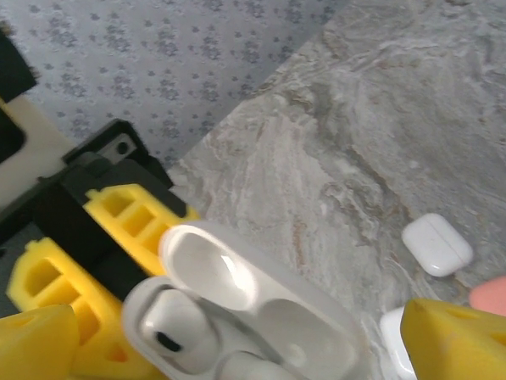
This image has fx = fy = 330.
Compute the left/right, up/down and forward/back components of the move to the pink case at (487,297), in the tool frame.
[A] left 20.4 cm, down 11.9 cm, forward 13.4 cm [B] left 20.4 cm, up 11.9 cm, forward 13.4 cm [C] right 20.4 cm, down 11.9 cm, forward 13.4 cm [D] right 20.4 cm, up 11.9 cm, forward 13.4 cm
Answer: C
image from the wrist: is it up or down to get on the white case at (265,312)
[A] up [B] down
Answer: A
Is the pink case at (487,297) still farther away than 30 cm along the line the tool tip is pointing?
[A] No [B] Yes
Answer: A
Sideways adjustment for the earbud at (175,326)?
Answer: Left 1.6 cm.
